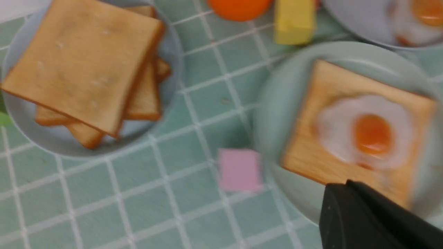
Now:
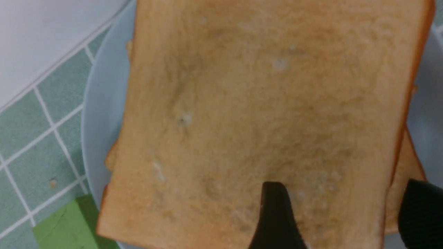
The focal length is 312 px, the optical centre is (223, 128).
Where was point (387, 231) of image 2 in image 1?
[132, 120]
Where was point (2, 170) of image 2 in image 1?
out of view
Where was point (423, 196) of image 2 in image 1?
on the gripper
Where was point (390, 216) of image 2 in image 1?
[134, 114]
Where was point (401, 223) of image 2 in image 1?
on the gripper
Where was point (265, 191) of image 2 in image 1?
on the gripper
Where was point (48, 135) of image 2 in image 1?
out of view
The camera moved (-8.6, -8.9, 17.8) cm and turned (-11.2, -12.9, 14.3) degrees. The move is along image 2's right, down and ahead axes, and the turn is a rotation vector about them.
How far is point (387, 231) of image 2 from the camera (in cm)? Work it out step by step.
Same point in image 1: (132, 120)
Lens distortion: small
With the camera's turn undone = (132, 120) rotated by (11.2, 12.9, -14.3) degrees = (197, 74)
Parallax in x = 197 - 387 = -190 px
Pixels from centre = 197 - 223 = -26 px
Depth = (focal length * move right - pixels from centre * move ahead) / parallax = (312 * (-8.6) - (-26) * 17.8) / (-190) = (-2683.2 - (-462.8)) / (-190) = -2220.4 / (-190) = 11.7 cm
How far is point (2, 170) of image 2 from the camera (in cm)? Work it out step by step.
Same point in image 1: out of view, so can't triangulate
Estimated depth ≈ 23.2 cm
